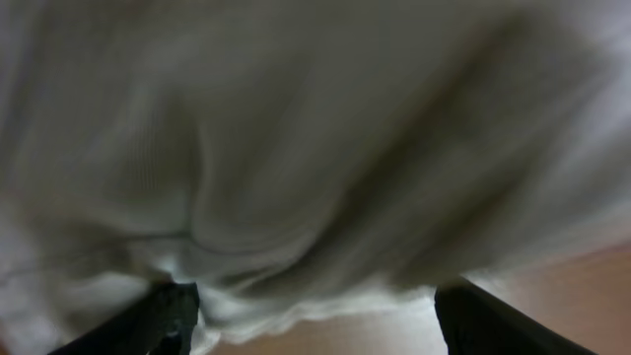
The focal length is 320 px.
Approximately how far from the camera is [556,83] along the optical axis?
7.4 cm

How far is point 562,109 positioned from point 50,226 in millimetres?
142

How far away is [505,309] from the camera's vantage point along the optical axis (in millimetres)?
69

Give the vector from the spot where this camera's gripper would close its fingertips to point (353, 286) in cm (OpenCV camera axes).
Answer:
(1.2, 0.0, 0.5)

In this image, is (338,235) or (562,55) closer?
(562,55)

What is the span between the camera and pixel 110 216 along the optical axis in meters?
0.093

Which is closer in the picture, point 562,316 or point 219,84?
point 219,84

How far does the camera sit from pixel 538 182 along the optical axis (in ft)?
0.278

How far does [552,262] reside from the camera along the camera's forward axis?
0.308 feet

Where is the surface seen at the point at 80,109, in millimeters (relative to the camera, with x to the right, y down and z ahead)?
(-59, -17, 79)

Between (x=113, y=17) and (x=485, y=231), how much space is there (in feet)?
0.356

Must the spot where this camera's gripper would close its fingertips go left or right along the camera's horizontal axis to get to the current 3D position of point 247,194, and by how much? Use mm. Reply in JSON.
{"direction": "left", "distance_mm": 18}

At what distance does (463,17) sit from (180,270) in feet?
0.331

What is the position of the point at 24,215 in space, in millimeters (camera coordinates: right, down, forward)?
(-84, 11, 90)

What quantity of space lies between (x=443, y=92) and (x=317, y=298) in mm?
71

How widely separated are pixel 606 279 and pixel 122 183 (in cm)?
14.5

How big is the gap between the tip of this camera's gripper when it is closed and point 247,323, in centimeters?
3.0

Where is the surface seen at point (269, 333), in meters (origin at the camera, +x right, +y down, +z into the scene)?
(-0.017, 0.054, 0.110)

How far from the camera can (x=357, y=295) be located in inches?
3.99

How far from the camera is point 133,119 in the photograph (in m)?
0.081

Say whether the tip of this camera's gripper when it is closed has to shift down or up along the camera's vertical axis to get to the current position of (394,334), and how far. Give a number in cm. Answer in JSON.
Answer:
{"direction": "down", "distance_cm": 1.9}

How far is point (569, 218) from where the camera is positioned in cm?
8.8

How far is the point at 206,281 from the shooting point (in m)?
0.099

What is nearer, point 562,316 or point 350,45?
point 350,45
